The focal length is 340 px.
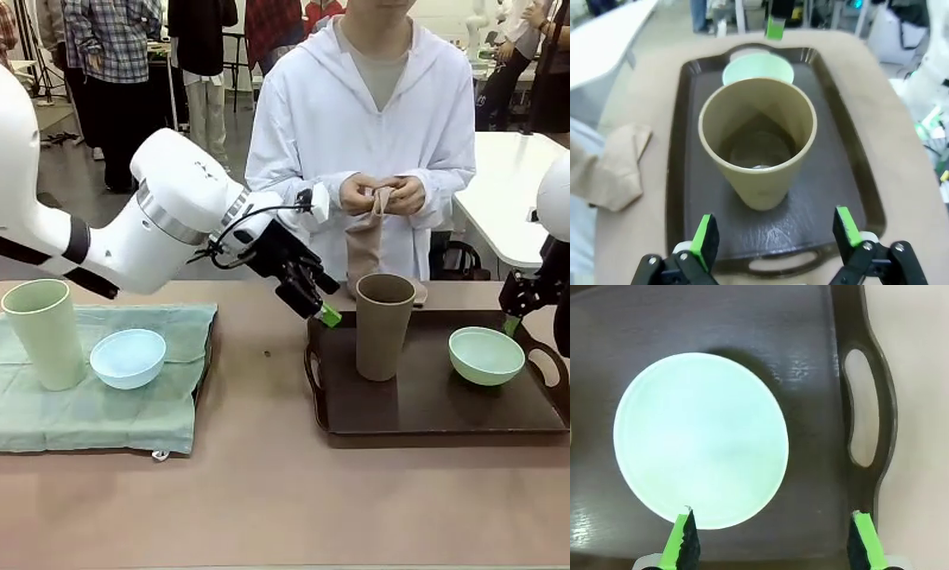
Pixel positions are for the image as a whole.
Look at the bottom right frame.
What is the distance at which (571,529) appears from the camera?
302mm

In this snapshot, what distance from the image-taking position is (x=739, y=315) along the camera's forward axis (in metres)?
0.239

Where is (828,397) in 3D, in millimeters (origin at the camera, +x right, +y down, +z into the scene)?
(51, -22, 244)

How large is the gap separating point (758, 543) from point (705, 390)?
138 millimetres

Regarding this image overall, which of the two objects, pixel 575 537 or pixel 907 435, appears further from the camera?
pixel 575 537

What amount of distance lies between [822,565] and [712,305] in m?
0.227

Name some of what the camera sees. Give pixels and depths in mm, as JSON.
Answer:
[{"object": "tray", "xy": [774, 303], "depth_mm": 234}]

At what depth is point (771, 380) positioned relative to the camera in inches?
9.69

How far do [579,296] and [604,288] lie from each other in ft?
0.086

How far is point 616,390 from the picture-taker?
0.261m

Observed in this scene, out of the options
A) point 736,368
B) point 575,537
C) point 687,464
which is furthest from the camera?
point 575,537

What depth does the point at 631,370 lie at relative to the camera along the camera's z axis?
25.7cm

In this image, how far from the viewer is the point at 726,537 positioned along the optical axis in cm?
28.0

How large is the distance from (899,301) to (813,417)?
0.109 metres

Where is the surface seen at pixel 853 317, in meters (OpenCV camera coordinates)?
(0.063, -0.074, 0.214)

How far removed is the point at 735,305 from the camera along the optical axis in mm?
237

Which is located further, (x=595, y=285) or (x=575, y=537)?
(x=575, y=537)

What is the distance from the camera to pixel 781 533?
0.273 meters
